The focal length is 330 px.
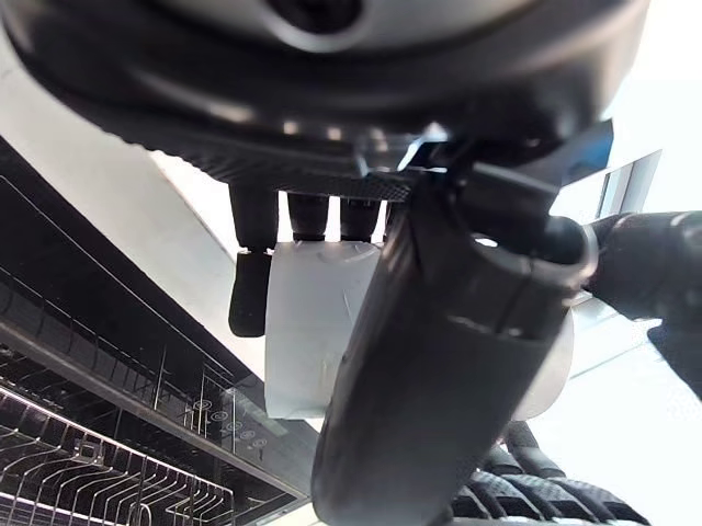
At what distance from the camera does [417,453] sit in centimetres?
6.7

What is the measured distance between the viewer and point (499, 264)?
4.9 centimetres

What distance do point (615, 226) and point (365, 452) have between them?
0.289 feet

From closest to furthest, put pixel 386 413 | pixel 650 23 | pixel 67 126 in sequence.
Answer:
pixel 386 413, pixel 67 126, pixel 650 23

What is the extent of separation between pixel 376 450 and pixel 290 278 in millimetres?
68

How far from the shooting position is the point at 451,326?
53mm

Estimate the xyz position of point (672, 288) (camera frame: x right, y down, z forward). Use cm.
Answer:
(7.6, 0.3, 8.2)

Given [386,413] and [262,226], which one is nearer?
[386,413]

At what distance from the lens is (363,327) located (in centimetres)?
6.6

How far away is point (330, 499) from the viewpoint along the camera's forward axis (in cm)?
8.0

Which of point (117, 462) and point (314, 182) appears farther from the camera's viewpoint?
point (117, 462)

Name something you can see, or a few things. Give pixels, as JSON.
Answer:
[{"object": "cup", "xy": [316, 330]}]

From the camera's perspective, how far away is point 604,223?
10.2 centimetres

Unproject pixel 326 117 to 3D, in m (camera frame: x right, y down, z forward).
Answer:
(-0.006, -0.023, 0.048)

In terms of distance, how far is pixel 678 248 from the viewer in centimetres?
8.0

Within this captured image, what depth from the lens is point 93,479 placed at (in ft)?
1.271

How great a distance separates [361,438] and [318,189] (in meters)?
0.059

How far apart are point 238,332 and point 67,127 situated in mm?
100
